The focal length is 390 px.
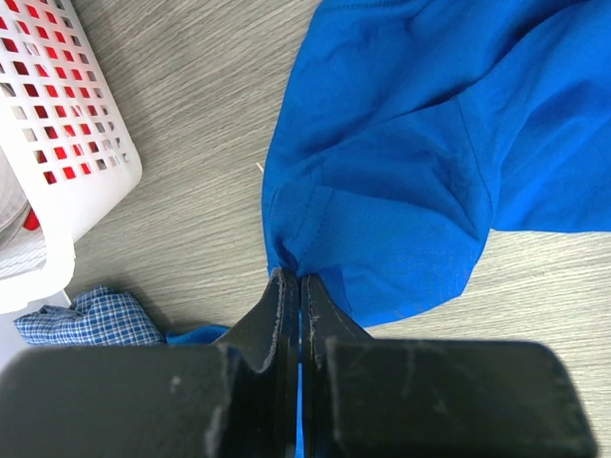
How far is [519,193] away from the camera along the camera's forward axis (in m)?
0.188

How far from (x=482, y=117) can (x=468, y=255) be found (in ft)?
0.213

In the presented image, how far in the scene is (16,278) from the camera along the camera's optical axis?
0.208 meters

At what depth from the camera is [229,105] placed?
0.789ft

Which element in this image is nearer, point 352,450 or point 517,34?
point 352,450

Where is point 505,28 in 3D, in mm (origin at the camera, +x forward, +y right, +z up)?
(164, 85, 85)

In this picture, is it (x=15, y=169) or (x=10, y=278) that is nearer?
(x=15, y=169)

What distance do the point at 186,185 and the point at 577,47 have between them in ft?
0.750

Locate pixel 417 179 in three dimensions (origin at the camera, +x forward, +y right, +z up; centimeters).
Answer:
(18.1, 5.2, 2.3)

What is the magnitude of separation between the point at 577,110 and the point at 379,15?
9.7cm

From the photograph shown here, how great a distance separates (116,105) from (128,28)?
0.166 ft

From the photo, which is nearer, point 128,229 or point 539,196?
point 539,196

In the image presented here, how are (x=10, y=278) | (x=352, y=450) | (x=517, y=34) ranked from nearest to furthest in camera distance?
1. (x=352, y=450)
2. (x=517, y=34)
3. (x=10, y=278)

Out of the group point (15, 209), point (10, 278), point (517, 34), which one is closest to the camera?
point (517, 34)

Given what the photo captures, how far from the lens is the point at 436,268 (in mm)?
193

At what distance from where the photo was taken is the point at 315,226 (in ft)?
0.563

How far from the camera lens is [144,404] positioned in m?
0.031

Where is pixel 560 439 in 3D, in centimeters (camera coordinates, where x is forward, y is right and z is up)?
(3.0, 2.0, -1.6)

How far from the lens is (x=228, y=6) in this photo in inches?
8.61

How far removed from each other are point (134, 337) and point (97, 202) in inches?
4.93

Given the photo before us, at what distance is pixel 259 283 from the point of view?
28.3 centimetres

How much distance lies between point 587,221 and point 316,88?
151 millimetres

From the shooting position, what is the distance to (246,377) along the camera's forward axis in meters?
0.039
